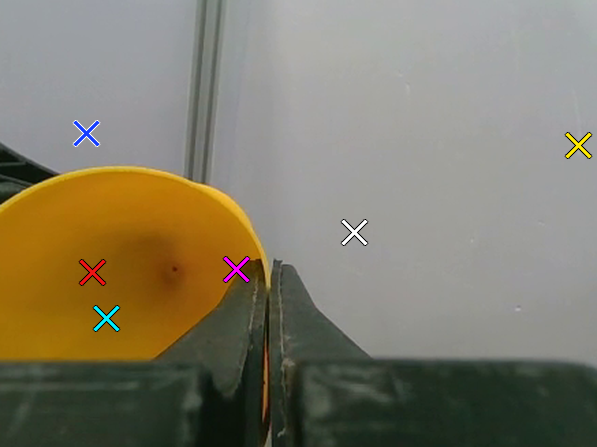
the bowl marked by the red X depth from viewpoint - 155 millimetres
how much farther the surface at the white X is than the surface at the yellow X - 173 millimetres
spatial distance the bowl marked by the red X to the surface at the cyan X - 16 millimetres
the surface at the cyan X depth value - 160 millimetres
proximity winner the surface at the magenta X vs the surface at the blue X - the surface at the magenta X
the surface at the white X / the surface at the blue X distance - 361 millimetres
